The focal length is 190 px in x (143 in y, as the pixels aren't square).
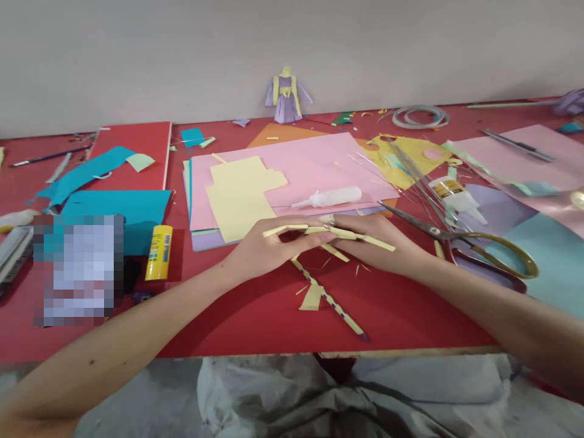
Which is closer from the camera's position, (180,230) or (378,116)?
(180,230)

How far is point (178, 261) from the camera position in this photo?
254mm

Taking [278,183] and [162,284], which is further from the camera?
[278,183]

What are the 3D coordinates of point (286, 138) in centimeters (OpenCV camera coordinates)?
(-1.4, -21.5, 38.3)

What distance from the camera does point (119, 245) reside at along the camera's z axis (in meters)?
0.234

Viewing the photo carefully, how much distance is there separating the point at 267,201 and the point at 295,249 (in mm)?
139

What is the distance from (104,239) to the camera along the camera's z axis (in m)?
0.236

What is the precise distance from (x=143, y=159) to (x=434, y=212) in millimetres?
512

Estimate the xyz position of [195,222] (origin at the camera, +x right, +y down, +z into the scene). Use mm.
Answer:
(-151, 7, 279)

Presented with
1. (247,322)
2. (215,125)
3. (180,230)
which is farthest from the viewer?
(215,125)

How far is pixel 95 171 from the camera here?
305mm

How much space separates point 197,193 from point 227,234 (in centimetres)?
11.8

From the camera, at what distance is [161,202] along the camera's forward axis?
0.294 meters

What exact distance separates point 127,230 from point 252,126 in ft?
1.194

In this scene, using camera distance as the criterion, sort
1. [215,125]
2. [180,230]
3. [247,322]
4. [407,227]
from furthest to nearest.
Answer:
1. [215,125]
2. [407,227]
3. [180,230]
4. [247,322]

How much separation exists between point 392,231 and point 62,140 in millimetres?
696

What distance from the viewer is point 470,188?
0.346 m

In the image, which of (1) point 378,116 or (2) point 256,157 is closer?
(2) point 256,157

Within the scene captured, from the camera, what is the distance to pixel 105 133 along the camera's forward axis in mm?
357

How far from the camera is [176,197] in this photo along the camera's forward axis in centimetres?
30.8

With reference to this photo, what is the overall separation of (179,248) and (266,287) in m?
0.146

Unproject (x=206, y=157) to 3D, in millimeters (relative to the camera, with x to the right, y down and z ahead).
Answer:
(-166, -157, 348)

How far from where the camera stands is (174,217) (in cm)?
28.7
